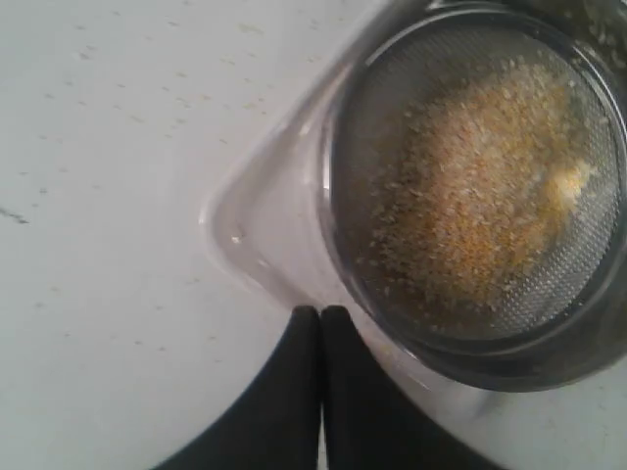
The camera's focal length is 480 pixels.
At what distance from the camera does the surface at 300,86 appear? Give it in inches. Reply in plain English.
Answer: About 10.1 inches.
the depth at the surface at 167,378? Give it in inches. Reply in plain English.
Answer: Its depth is about 9.3 inches.
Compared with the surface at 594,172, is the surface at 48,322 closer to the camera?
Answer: Yes
